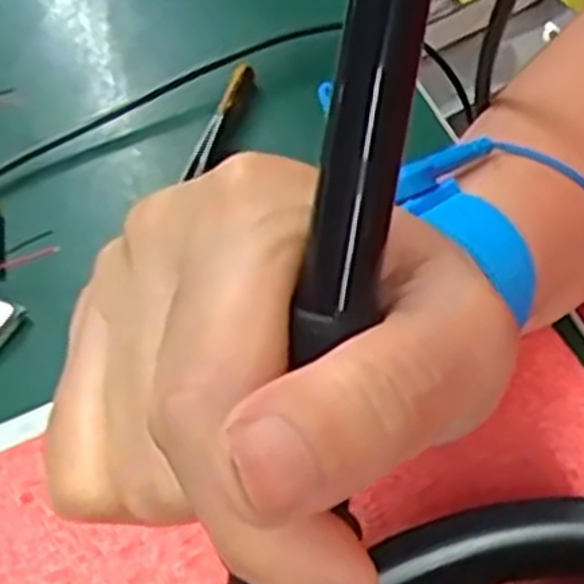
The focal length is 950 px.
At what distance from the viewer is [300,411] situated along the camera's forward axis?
13.3 centimetres

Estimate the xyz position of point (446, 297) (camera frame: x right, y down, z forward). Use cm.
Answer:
(2.6, 0.1, 15.7)

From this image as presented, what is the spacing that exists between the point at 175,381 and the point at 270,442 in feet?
0.077

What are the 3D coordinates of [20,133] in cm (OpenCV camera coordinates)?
(-10.2, -6.1, 38.2)

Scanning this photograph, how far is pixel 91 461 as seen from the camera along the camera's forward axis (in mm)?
164

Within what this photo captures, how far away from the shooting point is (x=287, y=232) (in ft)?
0.512

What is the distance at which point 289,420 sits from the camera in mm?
132

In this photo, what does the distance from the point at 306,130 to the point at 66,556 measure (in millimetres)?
216

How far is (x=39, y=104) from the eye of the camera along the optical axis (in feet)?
1.267

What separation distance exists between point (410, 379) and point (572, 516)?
94 millimetres

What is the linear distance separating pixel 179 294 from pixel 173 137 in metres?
0.243

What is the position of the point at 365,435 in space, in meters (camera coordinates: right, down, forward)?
(0.011, 0.020, 0.134)

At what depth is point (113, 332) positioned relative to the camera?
174 mm

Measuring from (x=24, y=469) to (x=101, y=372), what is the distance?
0.123 m

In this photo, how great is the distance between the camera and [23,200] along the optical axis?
0.380 meters

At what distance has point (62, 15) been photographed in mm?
431

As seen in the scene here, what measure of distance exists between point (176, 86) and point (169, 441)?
0.251 meters

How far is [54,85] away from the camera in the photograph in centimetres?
39.7
